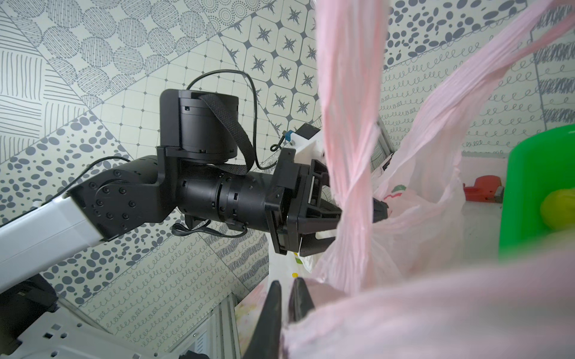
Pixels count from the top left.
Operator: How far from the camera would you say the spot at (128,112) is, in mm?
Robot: 489 mm
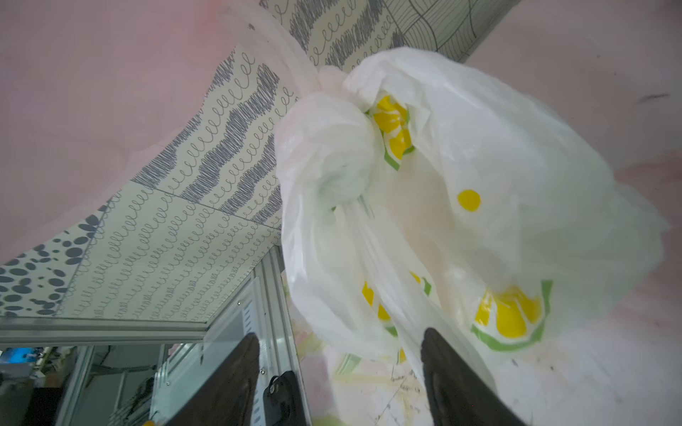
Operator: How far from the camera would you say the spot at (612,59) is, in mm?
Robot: 203 mm
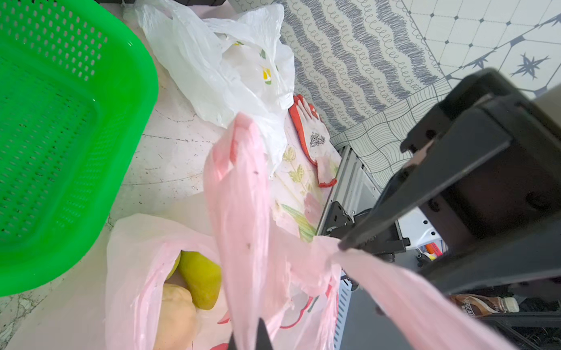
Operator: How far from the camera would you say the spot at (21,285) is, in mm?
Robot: 163 mm
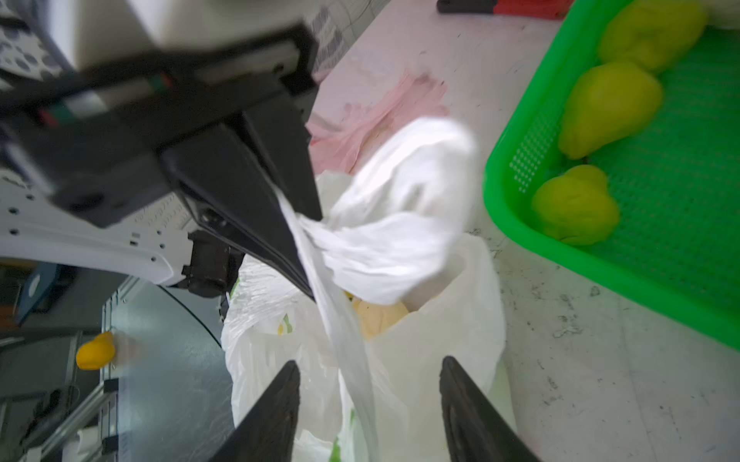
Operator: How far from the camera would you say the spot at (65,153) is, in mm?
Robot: 64 mm
